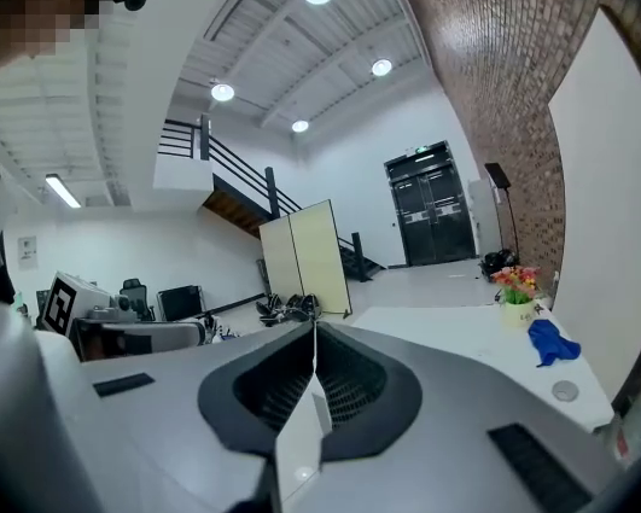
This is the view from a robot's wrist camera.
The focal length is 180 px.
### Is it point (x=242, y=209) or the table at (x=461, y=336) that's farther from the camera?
point (x=242, y=209)

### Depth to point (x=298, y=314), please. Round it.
2.7 meters

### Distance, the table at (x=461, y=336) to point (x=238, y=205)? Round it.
4.3 meters

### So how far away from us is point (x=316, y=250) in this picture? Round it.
3.0 meters

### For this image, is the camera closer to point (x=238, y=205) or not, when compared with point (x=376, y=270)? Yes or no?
yes

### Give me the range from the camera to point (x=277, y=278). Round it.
3.6 meters

